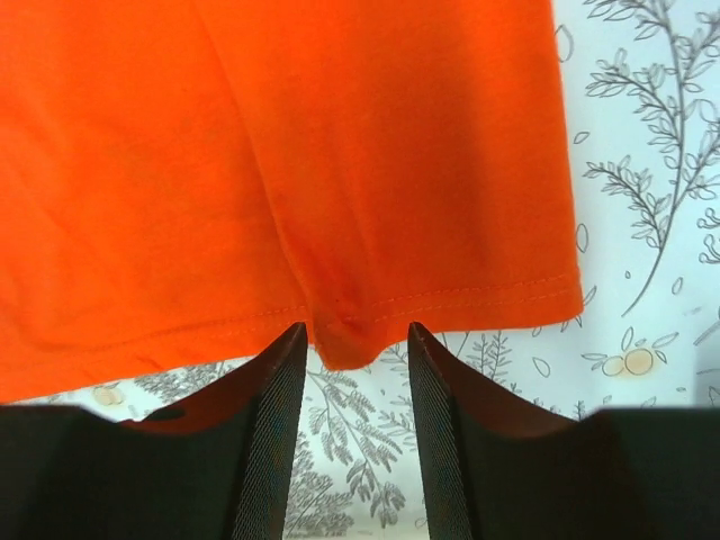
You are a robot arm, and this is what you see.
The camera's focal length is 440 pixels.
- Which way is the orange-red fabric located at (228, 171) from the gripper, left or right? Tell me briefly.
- Measured against the claw, the orange-red fabric lies left.
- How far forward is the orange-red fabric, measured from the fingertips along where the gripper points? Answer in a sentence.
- In the pointing direction, the distance still to close between the jaws and the orange-red fabric is 5 cm.
